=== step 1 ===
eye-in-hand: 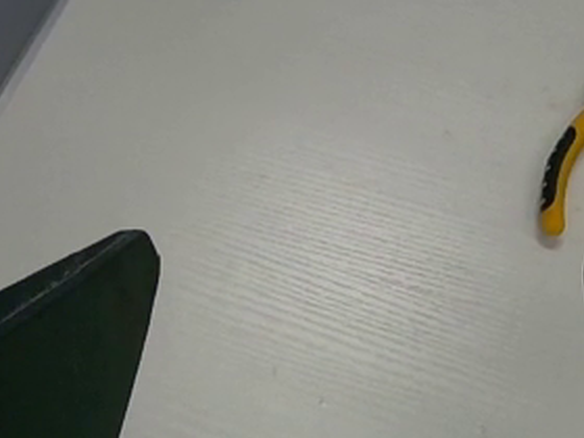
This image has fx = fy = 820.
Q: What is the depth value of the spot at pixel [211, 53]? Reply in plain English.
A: Looks like 44.2 cm.
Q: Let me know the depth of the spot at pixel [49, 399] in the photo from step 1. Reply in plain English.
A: 11.3 cm.
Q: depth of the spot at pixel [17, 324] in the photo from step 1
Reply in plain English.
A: I'd say 10.5 cm.
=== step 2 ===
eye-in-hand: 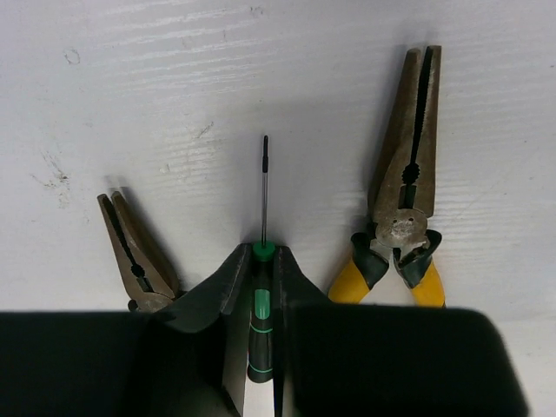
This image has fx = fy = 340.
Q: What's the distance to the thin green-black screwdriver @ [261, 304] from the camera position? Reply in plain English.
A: Close to 14.7 cm.
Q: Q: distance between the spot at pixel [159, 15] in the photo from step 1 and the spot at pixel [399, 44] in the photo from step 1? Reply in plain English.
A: I'd say 13.3 cm.
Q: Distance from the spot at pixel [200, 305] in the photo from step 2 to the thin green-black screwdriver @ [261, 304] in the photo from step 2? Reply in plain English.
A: Estimated: 6.9 cm.
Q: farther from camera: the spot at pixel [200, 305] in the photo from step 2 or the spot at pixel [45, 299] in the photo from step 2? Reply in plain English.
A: The spot at pixel [45, 299] in the photo from step 2 sits farther back.
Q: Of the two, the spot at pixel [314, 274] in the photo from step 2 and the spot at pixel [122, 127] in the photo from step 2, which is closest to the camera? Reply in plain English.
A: Going with the spot at pixel [122, 127] in the photo from step 2.
